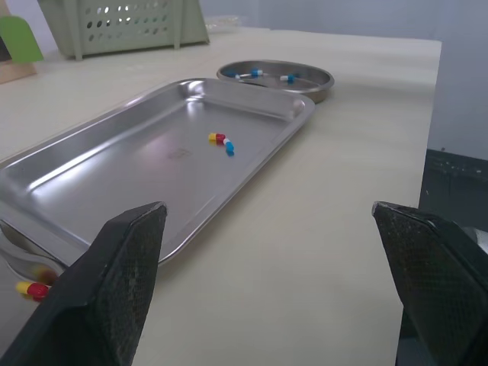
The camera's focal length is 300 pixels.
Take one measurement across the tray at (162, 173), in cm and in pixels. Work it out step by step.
Real span: about 29.2 cm
Edge pixels: (29, 238), (311, 101)
Span in pixels = sqrt((311 - 29)^2 + (238 - 101)^2) = 314 px
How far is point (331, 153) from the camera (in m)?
0.29
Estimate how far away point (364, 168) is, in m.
0.27
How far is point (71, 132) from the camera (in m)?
0.30
